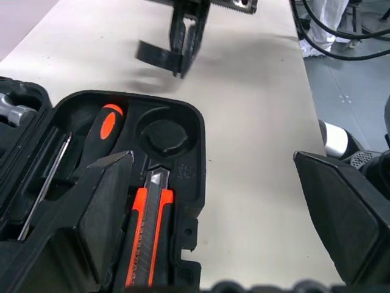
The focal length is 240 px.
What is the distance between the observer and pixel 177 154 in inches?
8.18

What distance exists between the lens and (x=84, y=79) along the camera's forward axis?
11.02 inches

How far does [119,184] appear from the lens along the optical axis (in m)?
0.09

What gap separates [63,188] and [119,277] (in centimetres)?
8.3

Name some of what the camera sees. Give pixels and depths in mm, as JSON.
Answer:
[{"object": "orange-black utility knife", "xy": [147, 232], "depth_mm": 167}]

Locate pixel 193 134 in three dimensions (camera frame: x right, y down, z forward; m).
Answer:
(-0.001, -0.012, 0.220)

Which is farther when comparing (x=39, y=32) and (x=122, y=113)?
(x=39, y=32)

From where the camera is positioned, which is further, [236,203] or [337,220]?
[236,203]

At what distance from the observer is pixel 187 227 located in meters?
0.17

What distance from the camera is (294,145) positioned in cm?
24.1

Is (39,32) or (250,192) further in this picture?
(39,32)

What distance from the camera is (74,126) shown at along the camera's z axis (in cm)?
22.1

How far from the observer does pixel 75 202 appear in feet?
0.21

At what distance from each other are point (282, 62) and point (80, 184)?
319 mm

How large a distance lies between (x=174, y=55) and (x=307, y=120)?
15.9 centimetres

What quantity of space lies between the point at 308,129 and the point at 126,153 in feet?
0.71

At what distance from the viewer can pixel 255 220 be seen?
195mm

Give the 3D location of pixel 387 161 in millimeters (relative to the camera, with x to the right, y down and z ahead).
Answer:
(224, 15, 273)
